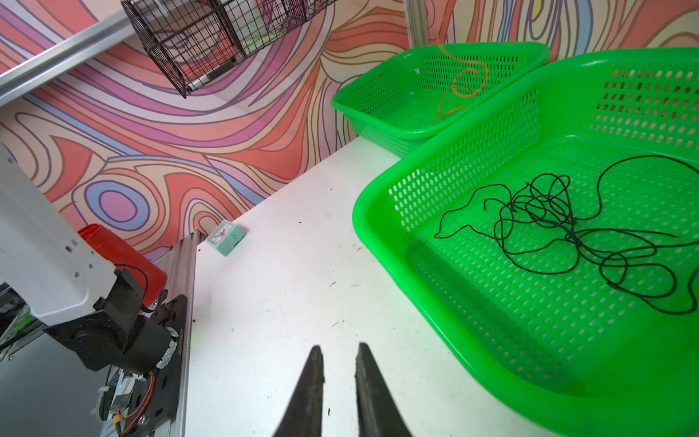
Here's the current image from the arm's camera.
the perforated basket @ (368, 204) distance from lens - 11.5 inches
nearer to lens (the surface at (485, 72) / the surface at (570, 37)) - The surface at (570, 37)
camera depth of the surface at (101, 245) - 16.6 inches
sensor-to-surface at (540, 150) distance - 13.9 inches
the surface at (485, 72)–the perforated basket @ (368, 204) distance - 15.4 inches
